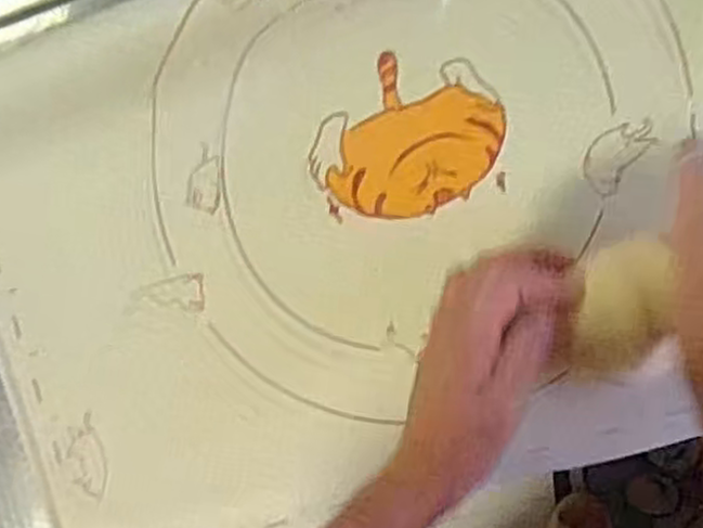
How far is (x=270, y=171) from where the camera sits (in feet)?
1.942

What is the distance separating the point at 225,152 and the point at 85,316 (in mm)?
160

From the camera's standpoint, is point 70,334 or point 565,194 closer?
point 565,194

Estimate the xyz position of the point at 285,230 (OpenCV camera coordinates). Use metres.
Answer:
(-0.045, -0.020, 0.587)

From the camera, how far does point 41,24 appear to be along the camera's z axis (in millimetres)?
589

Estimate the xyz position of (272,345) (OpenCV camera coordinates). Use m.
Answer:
(-0.056, 0.061, 0.583)

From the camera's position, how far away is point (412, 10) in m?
0.572

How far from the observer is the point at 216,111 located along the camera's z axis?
0.595 m

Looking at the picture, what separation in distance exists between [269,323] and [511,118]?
220 mm

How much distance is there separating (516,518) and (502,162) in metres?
0.892

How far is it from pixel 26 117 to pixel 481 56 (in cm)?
32.0

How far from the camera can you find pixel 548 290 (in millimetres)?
420

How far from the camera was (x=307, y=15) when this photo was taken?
1.861ft

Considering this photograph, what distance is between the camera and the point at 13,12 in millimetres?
586

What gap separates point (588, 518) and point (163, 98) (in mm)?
1011

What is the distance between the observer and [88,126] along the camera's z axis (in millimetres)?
608

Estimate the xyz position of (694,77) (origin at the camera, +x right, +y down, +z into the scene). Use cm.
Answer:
(22.8, -11.9, 54.4)

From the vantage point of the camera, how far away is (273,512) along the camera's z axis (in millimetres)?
577

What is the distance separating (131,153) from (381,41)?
0.193 meters
